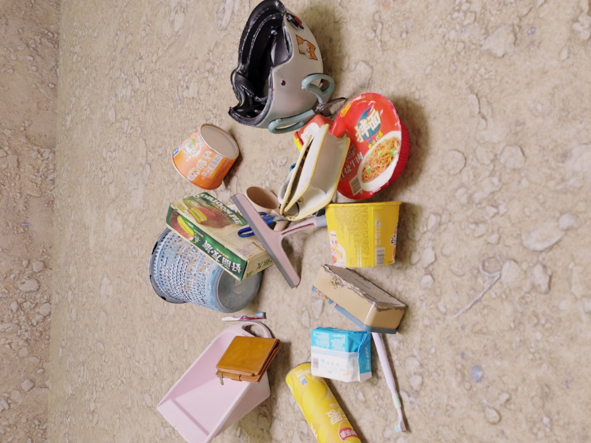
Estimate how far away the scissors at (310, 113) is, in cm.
109.9
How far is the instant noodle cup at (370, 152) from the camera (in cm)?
102.2
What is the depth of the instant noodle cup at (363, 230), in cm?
98.3
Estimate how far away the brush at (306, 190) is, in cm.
116.5
